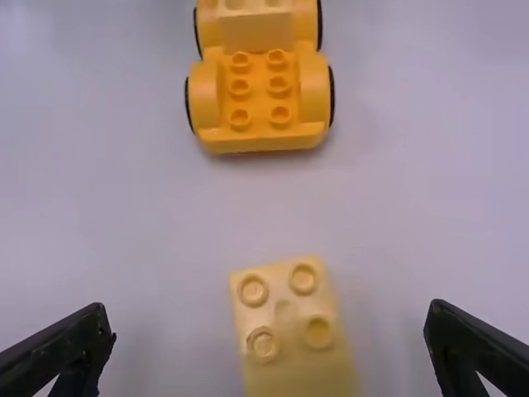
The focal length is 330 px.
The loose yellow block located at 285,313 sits 0.007 m from the gripper's fingertips.
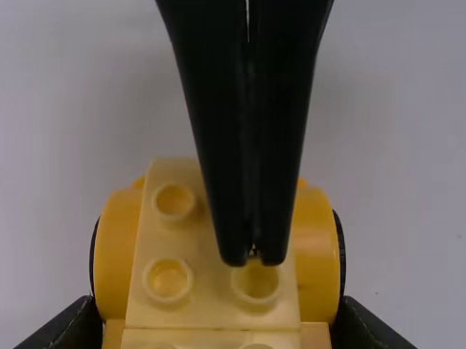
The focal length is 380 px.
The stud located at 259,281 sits 0.032 m from the gripper's fingertips.
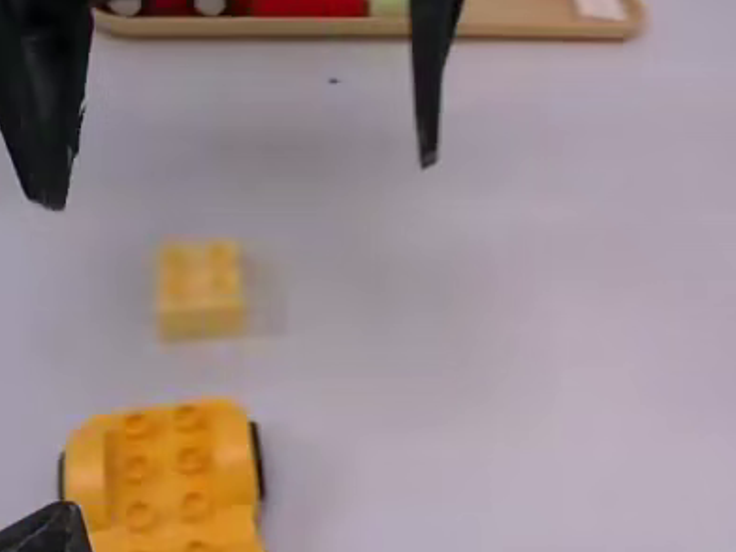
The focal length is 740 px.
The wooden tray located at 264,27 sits 0.406 m from the gripper's fingertips.
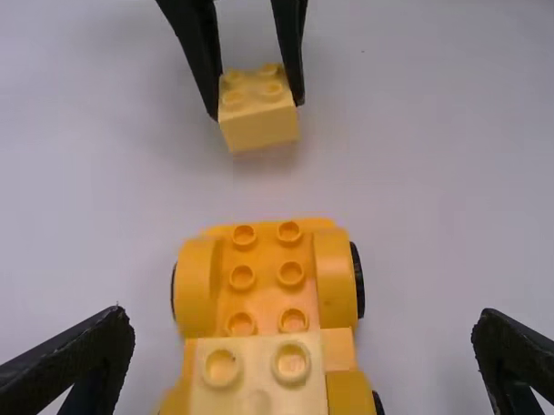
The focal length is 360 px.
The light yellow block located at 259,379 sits 0.017 m from the gripper's fingertips.
